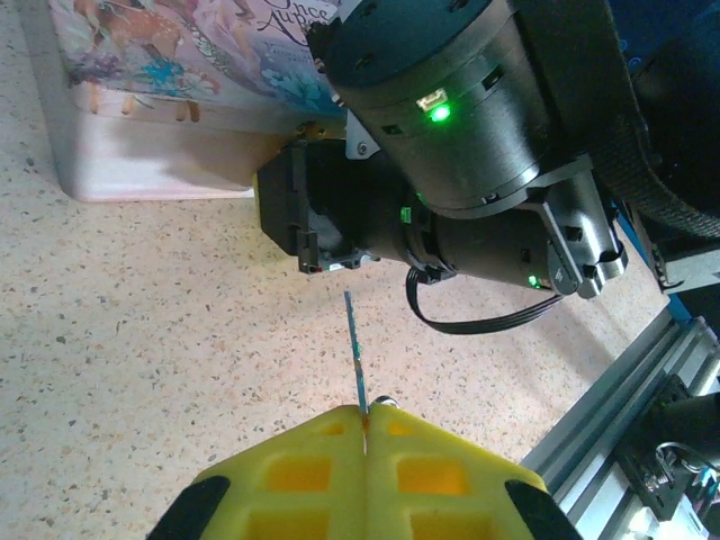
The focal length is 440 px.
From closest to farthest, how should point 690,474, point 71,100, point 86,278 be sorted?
point 71,100 → point 86,278 → point 690,474

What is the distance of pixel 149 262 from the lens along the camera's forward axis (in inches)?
9.79

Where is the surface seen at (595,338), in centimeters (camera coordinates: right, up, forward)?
(25.7, -7.5, 47.4)

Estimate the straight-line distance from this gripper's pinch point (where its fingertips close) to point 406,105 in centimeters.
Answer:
7.6

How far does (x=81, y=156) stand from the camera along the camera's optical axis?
20.6cm

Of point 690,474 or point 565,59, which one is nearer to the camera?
point 565,59

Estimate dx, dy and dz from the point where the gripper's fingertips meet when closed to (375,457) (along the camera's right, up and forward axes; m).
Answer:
(0.001, 0.005, -0.025)

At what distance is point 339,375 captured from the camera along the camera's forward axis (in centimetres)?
28.2

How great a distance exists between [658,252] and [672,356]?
0.541 m

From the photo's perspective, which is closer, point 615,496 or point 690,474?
point 615,496

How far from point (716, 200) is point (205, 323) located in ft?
0.767

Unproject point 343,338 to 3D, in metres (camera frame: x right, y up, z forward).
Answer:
(-0.011, -0.046, 0.297)

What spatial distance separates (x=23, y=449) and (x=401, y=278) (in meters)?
0.255

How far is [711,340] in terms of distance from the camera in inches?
25.70

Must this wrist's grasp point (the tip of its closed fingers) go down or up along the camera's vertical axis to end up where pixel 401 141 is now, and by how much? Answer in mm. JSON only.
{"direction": "up", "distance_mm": 69}

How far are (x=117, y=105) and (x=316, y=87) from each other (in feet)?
0.361

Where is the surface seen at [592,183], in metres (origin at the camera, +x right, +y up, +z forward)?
(0.076, 0.028, 0.143)

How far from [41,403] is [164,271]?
0.288 feet

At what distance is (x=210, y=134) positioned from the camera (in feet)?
0.735

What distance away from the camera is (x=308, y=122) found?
0.794 ft

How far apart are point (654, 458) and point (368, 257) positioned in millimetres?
369

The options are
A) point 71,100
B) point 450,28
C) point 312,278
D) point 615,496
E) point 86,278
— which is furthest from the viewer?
point 615,496

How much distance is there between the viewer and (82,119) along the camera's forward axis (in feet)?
0.612

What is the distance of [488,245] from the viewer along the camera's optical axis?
0.165 metres

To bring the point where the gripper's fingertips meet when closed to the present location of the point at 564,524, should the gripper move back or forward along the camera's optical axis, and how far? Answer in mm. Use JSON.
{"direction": "back", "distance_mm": 40}

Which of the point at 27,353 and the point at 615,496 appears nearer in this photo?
the point at 27,353

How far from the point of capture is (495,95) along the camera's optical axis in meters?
0.108
